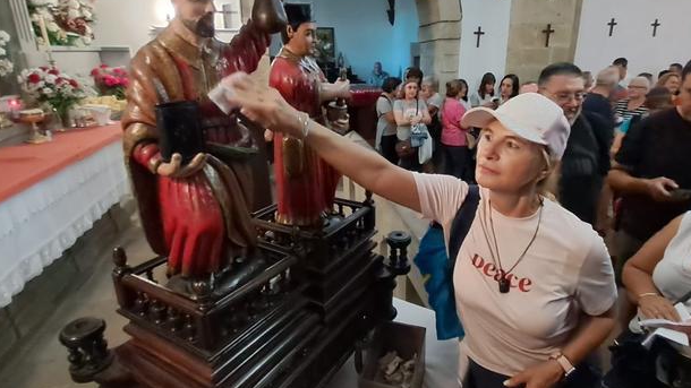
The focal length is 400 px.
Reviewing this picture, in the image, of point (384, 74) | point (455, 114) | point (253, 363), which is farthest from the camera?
point (384, 74)

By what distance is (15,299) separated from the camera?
9.53 ft

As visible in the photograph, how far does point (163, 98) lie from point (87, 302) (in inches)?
113

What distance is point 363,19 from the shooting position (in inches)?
588

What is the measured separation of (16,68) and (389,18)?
1286 cm

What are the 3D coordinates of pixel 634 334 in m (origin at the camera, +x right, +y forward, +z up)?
(1.15, 1.55, -0.56)

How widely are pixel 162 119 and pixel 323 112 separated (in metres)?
0.99

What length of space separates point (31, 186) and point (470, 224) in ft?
8.98

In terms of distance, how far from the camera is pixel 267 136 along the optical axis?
6.35 ft

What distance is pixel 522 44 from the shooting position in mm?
5620

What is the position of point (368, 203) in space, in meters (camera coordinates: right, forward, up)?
(0.11, 1.89, -0.04)

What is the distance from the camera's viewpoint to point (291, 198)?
181 centimetres

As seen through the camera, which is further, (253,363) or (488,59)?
(488,59)

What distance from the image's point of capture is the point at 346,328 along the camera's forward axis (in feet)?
5.37

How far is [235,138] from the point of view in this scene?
1409 millimetres

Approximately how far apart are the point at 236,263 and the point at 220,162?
0.35 m

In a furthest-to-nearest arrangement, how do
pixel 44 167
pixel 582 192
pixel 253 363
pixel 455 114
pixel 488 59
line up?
pixel 488 59 → pixel 455 114 → pixel 44 167 → pixel 582 192 → pixel 253 363

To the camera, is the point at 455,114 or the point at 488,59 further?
the point at 488,59

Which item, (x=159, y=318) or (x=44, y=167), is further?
(x=44, y=167)

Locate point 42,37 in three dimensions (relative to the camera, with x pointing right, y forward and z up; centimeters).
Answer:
(-325, 451, 169)

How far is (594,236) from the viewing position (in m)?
1.15

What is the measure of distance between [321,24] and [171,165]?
14.9 metres

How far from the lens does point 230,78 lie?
1.14m
